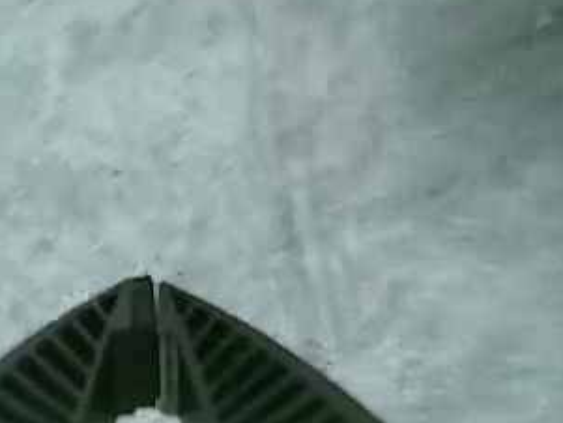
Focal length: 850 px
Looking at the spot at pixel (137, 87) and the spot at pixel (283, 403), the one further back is the spot at pixel (137, 87).
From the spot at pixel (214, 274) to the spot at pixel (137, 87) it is 55 millimetres.
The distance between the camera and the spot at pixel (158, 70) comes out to 225 millimetres.
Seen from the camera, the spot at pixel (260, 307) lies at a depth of 232 millimetres.
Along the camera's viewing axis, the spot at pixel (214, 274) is 231 millimetres out.
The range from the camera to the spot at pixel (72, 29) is 227 millimetres.
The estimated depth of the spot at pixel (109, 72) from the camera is 227 millimetres.
